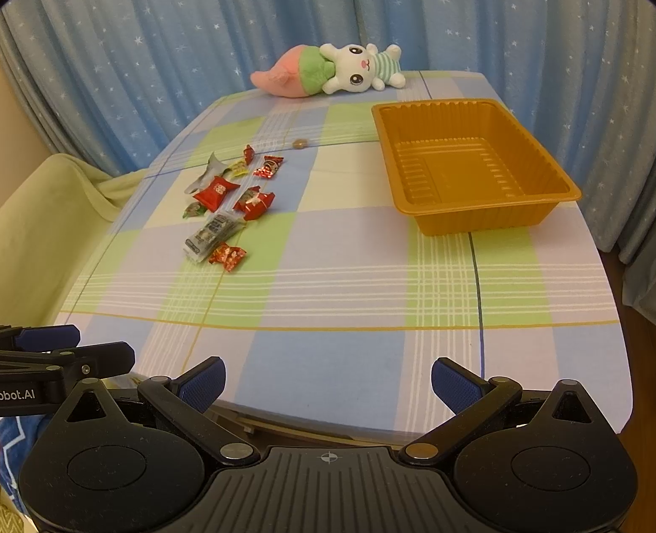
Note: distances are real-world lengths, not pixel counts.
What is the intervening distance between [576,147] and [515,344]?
1042 millimetres

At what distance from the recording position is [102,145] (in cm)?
110.8

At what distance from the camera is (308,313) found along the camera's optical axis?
1.041ft

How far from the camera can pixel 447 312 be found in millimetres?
285

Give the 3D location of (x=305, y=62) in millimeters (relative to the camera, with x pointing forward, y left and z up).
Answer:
(608, 51, 462)

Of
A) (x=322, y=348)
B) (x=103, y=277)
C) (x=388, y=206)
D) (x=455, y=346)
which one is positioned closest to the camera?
(x=455, y=346)

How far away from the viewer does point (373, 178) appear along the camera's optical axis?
0.435 m

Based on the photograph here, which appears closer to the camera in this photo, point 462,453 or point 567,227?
point 462,453

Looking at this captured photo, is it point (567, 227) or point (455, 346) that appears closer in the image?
point (455, 346)

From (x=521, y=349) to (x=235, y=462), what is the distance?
274mm

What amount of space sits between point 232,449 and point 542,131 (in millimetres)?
1179

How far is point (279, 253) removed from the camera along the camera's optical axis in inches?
14.95

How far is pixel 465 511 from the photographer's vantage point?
37 millimetres

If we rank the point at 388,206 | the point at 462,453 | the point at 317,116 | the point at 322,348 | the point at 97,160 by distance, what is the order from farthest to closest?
the point at 97,160, the point at 317,116, the point at 388,206, the point at 322,348, the point at 462,453

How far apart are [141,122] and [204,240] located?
3.525ft

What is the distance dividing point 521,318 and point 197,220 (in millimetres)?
455

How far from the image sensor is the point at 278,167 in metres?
0.505

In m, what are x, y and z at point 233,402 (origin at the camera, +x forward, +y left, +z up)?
(0.270, 0.089, -0.127)

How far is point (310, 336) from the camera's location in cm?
30.0

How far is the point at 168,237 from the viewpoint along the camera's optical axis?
0.455m

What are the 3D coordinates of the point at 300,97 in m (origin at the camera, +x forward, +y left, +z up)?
(0.699, 0.068, 0.416)

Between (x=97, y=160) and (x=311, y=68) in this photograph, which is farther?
(x=97, y=160)

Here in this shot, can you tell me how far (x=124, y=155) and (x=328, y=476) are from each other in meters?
1.555
